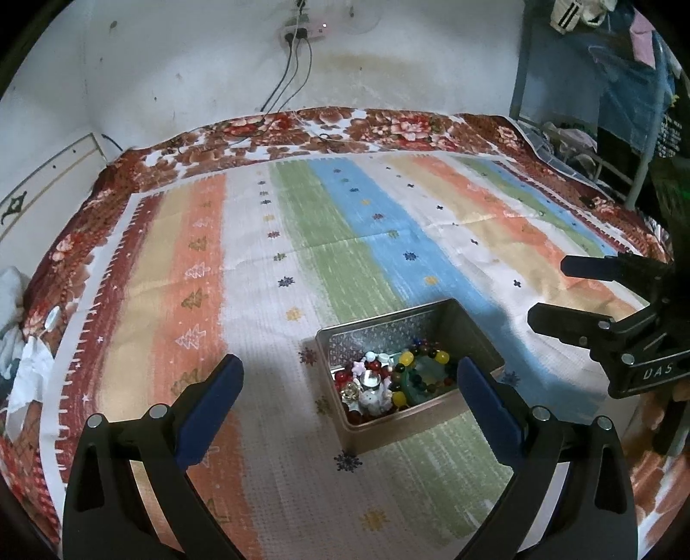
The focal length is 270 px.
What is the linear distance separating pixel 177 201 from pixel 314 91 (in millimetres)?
763

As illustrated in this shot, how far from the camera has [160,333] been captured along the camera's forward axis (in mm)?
268

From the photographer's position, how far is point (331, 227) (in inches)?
17.77

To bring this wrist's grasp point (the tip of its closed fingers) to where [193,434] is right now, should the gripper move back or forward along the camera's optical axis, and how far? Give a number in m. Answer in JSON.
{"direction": "back", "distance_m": 0.067}

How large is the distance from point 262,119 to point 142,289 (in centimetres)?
87.6

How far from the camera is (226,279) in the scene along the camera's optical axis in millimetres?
347

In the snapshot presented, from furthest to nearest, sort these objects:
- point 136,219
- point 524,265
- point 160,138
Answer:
point 160,138 > point 136,219 > point 524,265

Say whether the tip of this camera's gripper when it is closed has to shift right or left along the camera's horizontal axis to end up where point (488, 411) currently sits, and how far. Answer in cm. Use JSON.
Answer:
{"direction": "right", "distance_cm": 5.0}

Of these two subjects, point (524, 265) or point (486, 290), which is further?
point (524, 265)

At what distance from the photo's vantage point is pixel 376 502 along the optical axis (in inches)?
6.30

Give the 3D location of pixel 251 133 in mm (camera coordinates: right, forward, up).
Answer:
(-372, 834, 570)

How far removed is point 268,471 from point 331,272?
10.37 inches

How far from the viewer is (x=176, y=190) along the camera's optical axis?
0.565 meters

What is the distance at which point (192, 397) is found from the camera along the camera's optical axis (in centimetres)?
7.4

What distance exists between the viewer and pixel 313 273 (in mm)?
363

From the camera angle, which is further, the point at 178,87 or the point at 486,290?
the point at 178,87

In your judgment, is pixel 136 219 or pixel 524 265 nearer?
pixel 524 265

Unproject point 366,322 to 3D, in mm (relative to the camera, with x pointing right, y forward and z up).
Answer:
(14, 227, -33)

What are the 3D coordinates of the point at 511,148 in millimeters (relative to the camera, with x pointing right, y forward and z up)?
(778, 980, 656)

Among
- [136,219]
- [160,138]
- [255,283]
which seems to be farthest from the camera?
[160,138]

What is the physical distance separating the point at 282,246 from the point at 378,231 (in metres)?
0.164

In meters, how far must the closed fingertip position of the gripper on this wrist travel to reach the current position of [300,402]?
0.135

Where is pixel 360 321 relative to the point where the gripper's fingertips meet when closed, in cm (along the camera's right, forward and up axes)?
(1.0, 9.4, 0.3)

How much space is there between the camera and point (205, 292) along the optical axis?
326mm

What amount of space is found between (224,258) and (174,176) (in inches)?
20.12

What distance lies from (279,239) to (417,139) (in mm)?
787

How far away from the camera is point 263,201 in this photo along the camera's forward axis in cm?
50.5
